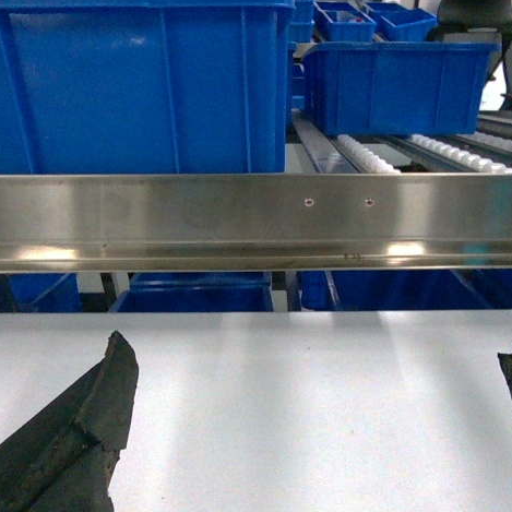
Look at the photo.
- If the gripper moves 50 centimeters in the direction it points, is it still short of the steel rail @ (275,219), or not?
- no
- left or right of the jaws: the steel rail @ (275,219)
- left
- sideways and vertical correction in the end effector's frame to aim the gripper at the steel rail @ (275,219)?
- left: 1.8 centimeters; down: 11.4 centimeters
